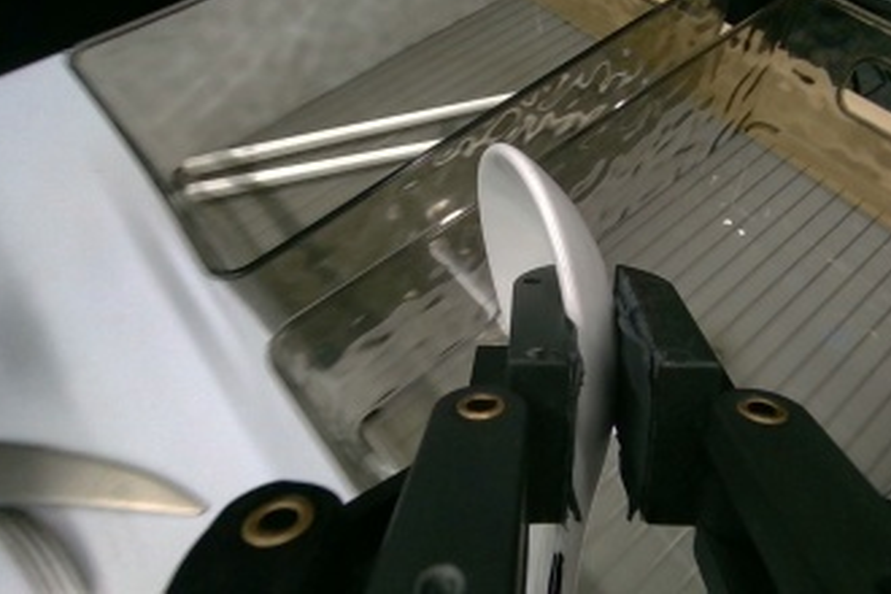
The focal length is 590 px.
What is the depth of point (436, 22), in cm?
36.1
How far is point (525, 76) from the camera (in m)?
0.334
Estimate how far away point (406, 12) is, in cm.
34.3
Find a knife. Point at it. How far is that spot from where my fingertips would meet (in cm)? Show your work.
Where the fingertips would meet: pixel (575, 304), depth ≈ 11.2 cm
Knife: pixel (9, 473), depth ≈ 22.4 cm
Forward = object depth - fingertip depth = 22.4 - 11.2 = 11.2 cm
Right of the fingertips ≈ -20.8 cm
Down from the fingertips ≈ 7.2 cm
Straight-line distance = √(forward² + right² + down²) = √(11.2² + (-20.8)² + 7.2²) = 24.7 cm
